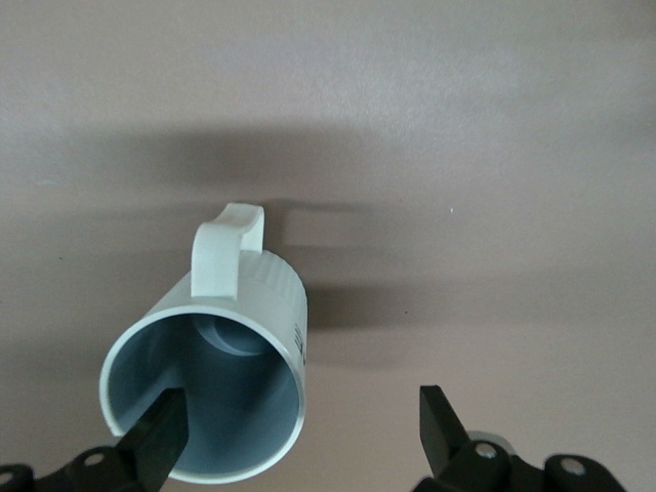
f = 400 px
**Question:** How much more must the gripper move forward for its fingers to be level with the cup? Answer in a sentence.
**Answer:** Looking down the gripper's axis, the fingertips are behind the cup by 3.1 in.

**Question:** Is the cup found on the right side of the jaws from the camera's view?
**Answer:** no

